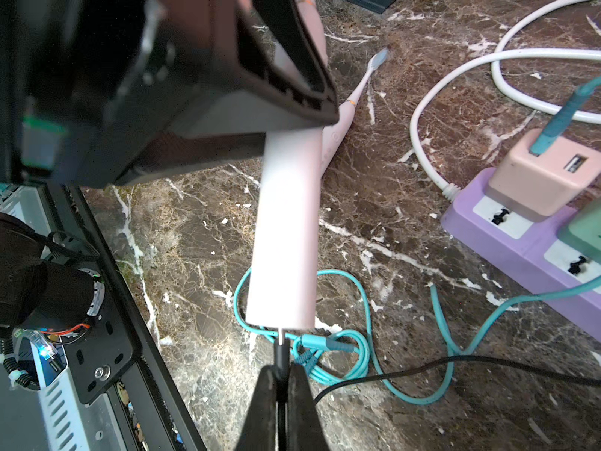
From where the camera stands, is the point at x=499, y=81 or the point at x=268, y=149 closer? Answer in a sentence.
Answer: Looking at the point at x=499, y=81 and the point at x=268, y=149, the camera sits closer to the point at x=268, y=149.
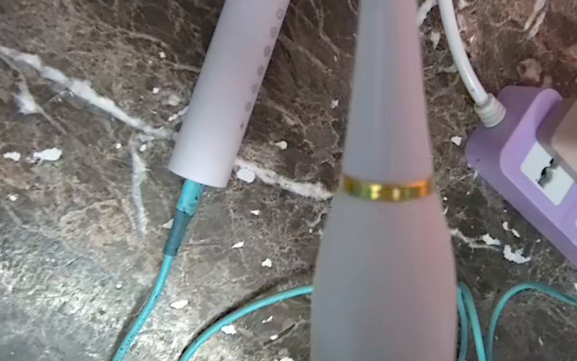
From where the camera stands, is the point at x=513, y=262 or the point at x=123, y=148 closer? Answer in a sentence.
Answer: Looking at the point at x=513, y=262 and the point at x=123, y=148, the camera sits closer to the point at x=123, y=148.
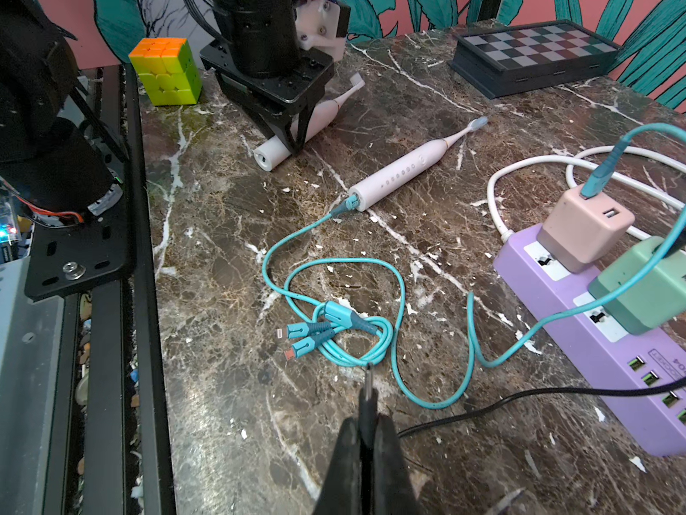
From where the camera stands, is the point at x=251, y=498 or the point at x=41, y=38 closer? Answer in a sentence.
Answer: Looking at the point at x=251, y=498 and the point at x=41, y=38, the camera sits closer to the point at x=251, y=498.
